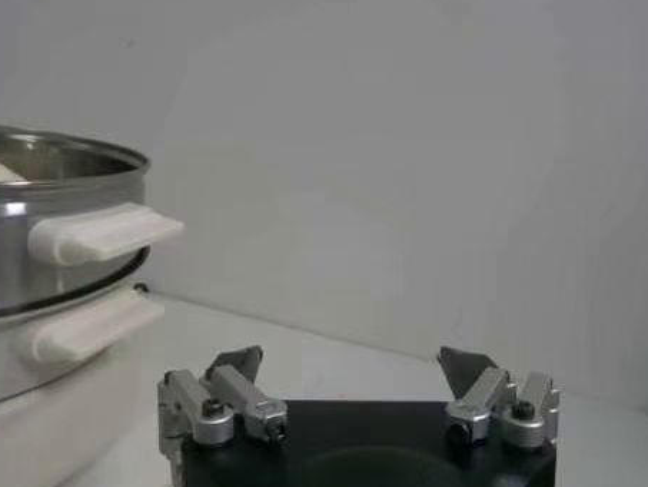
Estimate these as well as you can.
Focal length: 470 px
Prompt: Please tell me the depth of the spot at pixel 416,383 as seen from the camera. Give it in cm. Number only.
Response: 53.4

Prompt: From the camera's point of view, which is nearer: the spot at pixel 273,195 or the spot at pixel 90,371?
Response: spot at pixel 90,371

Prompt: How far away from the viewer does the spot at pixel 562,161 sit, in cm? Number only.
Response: 48.7

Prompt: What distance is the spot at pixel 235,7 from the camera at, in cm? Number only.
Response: 54.8

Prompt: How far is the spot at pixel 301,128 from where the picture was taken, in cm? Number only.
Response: 55.7

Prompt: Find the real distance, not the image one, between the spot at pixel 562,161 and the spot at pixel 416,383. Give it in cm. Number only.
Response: 28.9

